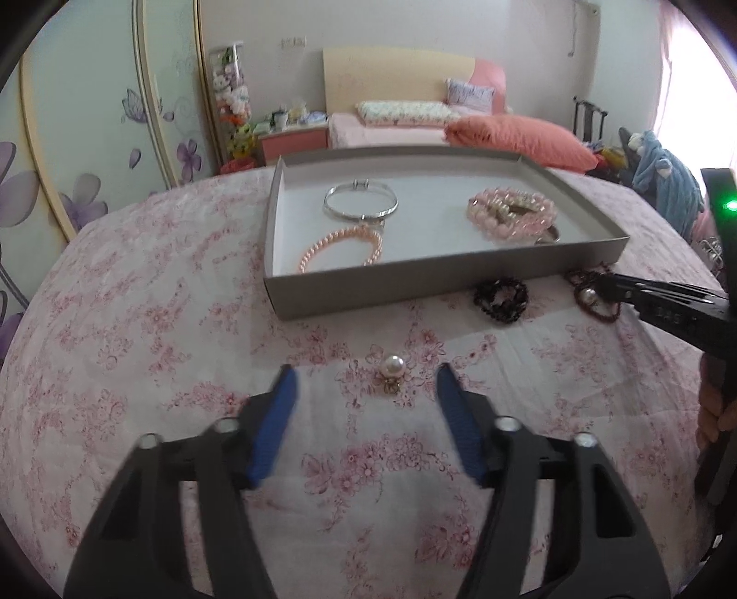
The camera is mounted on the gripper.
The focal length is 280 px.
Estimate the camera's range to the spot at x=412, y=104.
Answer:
163.1 centimetres
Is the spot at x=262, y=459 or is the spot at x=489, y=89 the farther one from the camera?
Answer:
the spot at x=489, y=89
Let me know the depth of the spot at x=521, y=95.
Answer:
178.0 centimetres
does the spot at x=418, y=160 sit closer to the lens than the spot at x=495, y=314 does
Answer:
nope
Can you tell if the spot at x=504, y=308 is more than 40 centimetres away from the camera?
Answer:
nope
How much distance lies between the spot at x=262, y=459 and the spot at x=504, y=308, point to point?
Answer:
15.6 centimetres
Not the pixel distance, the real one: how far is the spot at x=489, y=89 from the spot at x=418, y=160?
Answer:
223.4 centimetres
